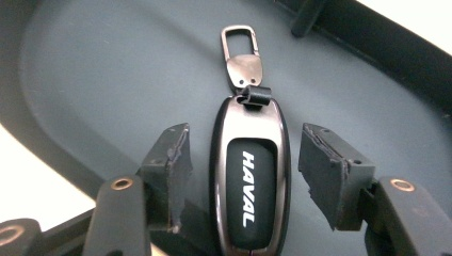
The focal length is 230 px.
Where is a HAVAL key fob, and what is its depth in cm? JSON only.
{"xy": [249, 157], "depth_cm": 9.8}
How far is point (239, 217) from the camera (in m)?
0.092
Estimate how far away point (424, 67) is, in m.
0.129
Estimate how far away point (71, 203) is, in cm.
12.6
